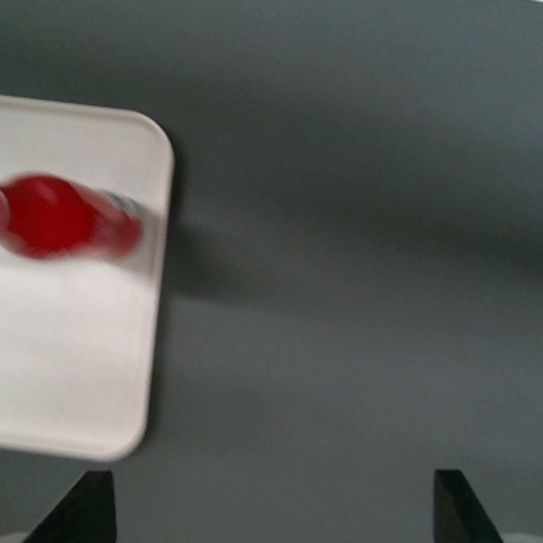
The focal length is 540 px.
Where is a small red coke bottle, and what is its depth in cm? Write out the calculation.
Pixel: (40, 215)
Endpoints: (31, 173), (31, 256)
Size in pixels = 256 - 173 = 83 px
Physical size: about 4.4 cm
Distance from the camera = focal length * physical size / size in pixels = 540 * 4.4 / 83 = 28.6 cm
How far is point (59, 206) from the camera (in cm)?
28.4
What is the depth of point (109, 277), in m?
0.421
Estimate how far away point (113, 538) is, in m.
0.136
